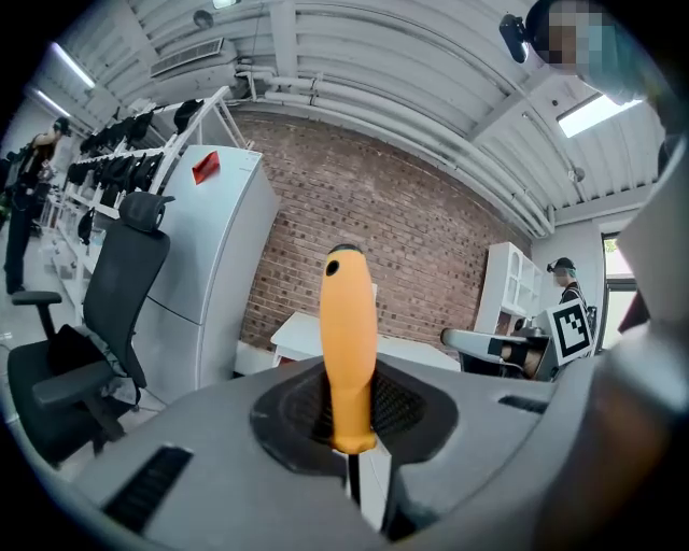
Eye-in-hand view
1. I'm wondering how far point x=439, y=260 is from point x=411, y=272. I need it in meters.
Around 0.344 m, point to point.
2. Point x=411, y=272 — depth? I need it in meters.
Point x=411, y=272 sits about 1.392 m away.
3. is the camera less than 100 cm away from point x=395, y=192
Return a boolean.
False
